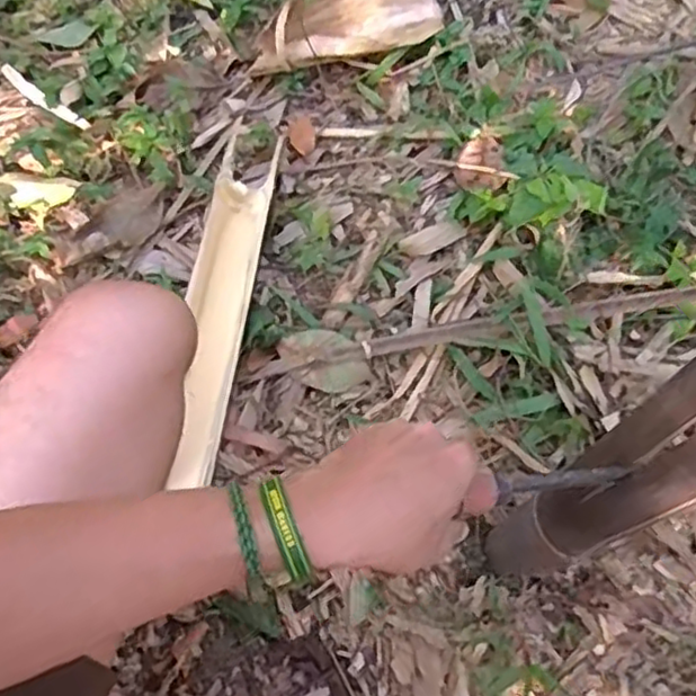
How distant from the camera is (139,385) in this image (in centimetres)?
50.1

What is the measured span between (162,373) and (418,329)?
0.453 meters

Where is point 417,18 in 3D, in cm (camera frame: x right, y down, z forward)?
(10.4, -49.6, 106.3)

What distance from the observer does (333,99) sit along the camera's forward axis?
41.97 inches

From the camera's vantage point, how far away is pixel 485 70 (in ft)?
3.516

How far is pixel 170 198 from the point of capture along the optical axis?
3.170 feet

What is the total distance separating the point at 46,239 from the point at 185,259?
0.572 ft

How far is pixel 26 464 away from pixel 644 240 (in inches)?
31.13

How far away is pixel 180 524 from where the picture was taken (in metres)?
0.365

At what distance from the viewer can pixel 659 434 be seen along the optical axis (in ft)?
1.620

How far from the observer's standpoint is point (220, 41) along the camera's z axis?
42.59 inches

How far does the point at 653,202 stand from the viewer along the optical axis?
3.165 feet

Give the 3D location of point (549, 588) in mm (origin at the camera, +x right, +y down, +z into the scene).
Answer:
(220, 261, 827)

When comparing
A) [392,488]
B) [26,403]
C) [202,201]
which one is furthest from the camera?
[202,201]

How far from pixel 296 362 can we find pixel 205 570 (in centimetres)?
53.6

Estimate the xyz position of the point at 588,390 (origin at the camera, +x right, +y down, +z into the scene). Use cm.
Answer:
(28.9, 4.9, 88.9)

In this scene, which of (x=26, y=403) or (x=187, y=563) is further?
(x=26, y=403)

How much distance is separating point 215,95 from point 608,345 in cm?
63.5

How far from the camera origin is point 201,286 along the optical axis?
90.7 centimetres

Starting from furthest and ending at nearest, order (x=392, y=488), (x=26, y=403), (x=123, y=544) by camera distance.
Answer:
(x=26, y=403), (x=392, y=488), (x=123, y=544)

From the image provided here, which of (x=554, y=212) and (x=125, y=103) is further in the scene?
(x=125, y=103)

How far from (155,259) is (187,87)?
257mm

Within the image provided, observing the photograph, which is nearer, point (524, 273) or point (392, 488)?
point (392, 488)
